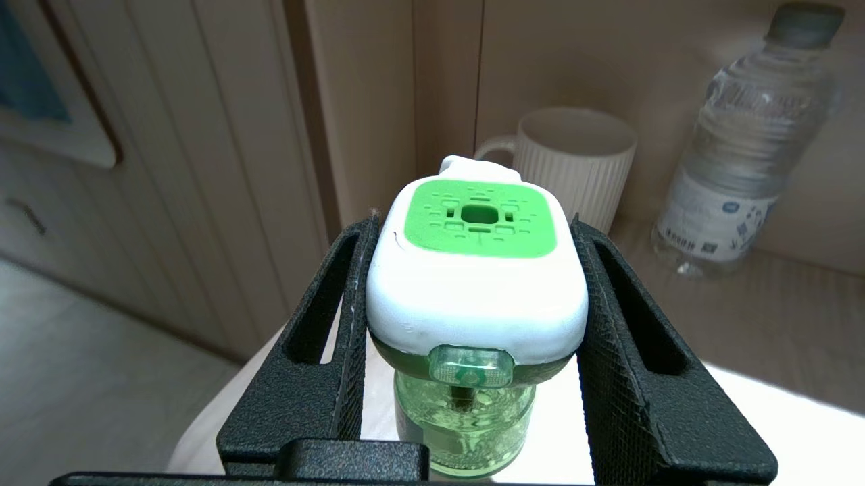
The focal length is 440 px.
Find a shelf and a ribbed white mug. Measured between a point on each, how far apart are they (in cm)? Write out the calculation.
Shelf: pixel (778, 304), depth ≈ 33.6 cm
Ribbed white mug: pixel (575, 163), depth ≈ 31.7 cm
Difference in the image plane ≈ 19.3 cm
Depth difference = 33.6 − 31.7 = 1.9 cm
Distance = √(difference in the image plane² + depth difference²) = √(19.3² + 1.9²) = 19.4 cm
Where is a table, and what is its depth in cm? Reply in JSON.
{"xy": [778, 431], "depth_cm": 25.6}
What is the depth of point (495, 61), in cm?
38.5
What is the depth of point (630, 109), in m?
0.360
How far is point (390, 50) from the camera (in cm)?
34.5
